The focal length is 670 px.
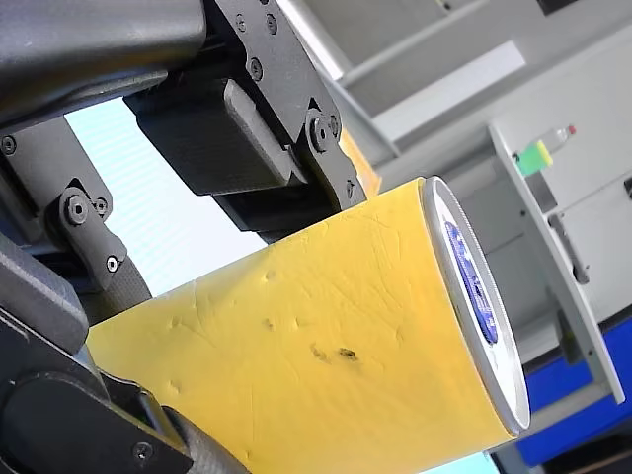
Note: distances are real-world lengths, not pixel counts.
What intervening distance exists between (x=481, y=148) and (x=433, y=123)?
0.41 metres

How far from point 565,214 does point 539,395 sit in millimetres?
716

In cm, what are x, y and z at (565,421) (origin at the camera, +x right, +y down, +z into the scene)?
(122.1, 63.5, 243.5)

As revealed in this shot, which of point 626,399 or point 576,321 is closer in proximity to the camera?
point 576,321

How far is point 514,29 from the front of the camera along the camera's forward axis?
2366mm

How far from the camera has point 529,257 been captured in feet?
7.46

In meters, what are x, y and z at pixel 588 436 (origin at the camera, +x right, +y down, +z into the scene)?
(1.355, 0.721, 2.441)

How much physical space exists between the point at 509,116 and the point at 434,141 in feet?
0.99

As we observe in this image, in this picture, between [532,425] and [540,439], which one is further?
[540,439]

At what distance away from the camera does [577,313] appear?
1.55m

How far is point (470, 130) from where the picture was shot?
221.8 centimetres

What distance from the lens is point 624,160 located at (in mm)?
2087

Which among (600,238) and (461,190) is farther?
(600,238)

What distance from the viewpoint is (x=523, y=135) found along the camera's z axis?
2.20 metres

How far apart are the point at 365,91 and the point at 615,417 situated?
1727 mm

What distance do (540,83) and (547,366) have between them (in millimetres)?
1071

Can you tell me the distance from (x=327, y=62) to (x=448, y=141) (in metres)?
0.53

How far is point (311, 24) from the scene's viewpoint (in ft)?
8.12

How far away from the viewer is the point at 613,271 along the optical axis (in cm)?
221.3

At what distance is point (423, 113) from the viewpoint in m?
2.56

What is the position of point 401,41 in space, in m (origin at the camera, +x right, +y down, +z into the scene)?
(0.492, -0.836, 2.322)
